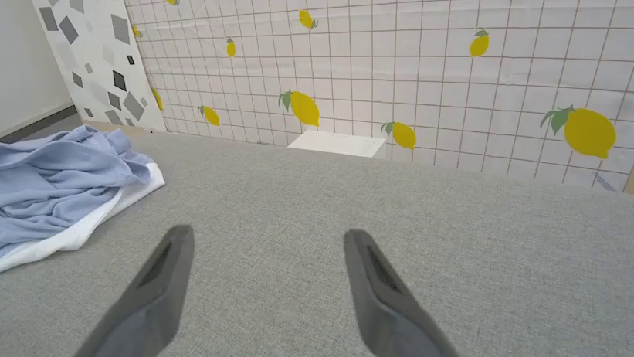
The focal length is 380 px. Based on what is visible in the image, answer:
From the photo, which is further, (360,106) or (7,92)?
(7,92)

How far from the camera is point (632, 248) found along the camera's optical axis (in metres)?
0.276

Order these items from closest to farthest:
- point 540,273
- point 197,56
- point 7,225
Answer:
point 540,273 → point 7,225 → point 197,56

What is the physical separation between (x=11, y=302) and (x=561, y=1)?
866 millimetres

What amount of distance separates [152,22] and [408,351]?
1.253 m

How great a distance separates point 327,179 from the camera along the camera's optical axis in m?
0.383

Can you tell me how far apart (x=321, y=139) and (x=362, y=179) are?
62.5cm

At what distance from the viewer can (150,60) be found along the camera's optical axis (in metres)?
1.184

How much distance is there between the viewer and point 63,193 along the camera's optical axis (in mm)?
327

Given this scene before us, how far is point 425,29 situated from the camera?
807 millimetres

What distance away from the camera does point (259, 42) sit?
977mm

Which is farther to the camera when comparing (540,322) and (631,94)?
(631,94)

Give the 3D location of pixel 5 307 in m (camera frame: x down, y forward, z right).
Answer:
(0.102, 0.257, -0.244)

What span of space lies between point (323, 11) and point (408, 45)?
19.8 cm

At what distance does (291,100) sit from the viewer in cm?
102.5

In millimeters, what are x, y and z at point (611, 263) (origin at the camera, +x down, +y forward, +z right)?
(54, 264, 185)

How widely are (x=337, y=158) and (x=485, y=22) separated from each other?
504mm

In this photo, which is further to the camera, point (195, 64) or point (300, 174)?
point (195, 64)

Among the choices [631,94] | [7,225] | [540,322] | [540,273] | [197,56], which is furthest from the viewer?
[197,56]

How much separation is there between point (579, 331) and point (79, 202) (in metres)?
0.380

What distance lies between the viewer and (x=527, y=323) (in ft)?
0.730

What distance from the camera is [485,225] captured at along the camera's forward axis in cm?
30.4

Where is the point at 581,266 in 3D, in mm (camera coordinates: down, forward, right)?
(56, 261, 165)
